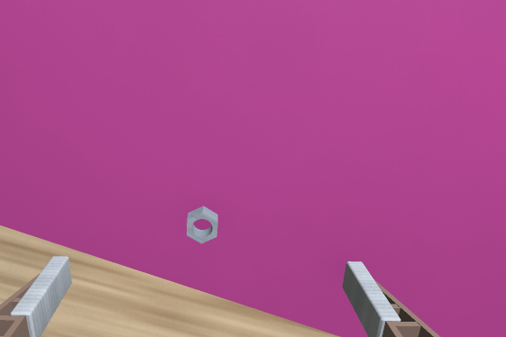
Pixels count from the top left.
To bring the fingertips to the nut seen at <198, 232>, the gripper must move 0.003 metres left, 0.013 metres up and 0.002 metres forward.
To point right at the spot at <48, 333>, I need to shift 0.060 metres left and 0.031 metres down.
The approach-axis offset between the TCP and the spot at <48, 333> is 0.006 metres.
